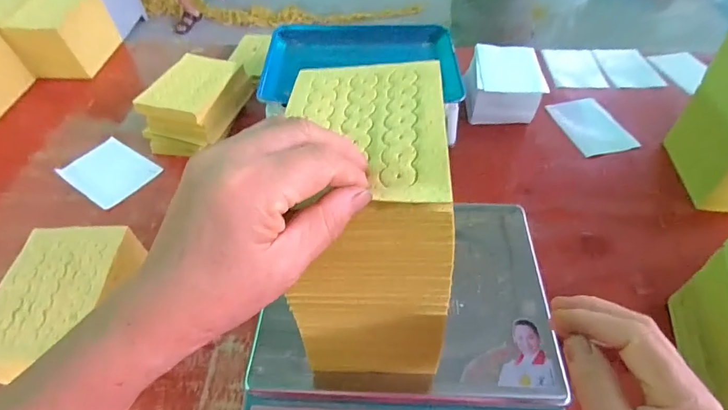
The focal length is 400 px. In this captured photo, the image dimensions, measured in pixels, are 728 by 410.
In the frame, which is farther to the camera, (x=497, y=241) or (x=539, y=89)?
(x=539, y=89)

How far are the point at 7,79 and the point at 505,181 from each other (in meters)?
0.95

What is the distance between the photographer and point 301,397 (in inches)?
15.02

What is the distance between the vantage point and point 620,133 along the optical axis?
69.9 cm

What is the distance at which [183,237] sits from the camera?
0.17 metres

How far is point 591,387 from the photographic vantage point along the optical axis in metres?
0.23

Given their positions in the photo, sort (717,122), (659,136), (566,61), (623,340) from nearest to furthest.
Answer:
(623,340) → (717,122) → (659,136) → (566,61)

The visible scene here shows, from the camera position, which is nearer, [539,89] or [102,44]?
[539,89]

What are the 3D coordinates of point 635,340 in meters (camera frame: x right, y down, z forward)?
(0.154, 0.077, 0.221)

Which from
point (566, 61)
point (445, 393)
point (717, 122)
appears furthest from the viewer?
point (566, 61)

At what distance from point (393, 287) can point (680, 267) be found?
18.89 inches

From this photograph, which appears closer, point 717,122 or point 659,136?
point 717,122

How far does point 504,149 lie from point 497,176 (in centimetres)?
7.0

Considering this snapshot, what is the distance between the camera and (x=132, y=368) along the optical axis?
17.9 cm

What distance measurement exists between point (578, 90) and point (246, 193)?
87.5cm

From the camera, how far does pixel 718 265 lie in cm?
42.1

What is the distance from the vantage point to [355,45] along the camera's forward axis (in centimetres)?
76.6

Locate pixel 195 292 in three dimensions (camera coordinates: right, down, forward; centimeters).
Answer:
(-7.3, 3.8, 17.4)

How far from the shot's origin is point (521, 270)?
0.43 meters

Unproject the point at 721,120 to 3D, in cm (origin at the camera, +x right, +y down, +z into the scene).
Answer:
(52.1, -12.3, 56.9)

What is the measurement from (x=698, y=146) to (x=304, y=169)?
2.300 feet

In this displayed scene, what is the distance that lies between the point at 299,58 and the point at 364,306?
56.8 cm

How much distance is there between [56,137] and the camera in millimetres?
722
